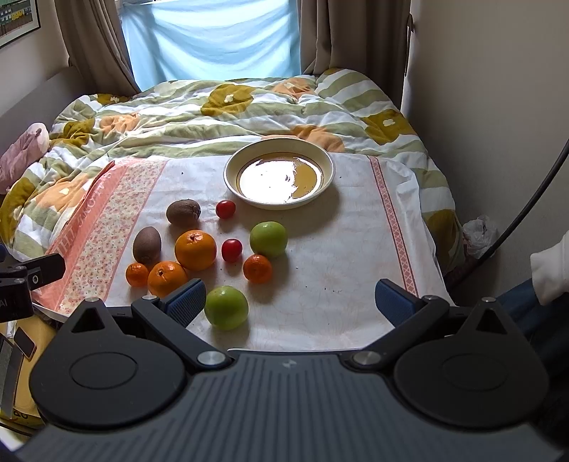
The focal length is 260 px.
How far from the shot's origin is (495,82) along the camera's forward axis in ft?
1.96

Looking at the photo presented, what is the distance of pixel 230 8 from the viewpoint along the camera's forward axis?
1.20 metres

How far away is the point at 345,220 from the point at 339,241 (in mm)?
44

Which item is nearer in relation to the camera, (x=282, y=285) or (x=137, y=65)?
(x=282, y=285)

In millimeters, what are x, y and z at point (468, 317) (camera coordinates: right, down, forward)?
(60, 33, 68)

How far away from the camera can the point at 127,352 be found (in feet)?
0.17

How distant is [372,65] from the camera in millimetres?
1285

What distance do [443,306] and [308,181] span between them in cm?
41.9

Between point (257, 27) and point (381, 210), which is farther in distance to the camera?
point (257, 27)

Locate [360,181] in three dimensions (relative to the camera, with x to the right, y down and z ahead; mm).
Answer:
(140, -73, 494)

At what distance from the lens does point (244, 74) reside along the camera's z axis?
4.963 ft

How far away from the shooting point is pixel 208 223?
43.5 centimetres

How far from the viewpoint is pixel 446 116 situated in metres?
0.96

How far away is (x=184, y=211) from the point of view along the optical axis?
0.40 meters

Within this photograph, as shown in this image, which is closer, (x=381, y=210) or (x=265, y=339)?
(x=265, y=339)

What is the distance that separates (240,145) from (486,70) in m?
0.94

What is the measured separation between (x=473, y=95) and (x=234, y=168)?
92.2 centimetres
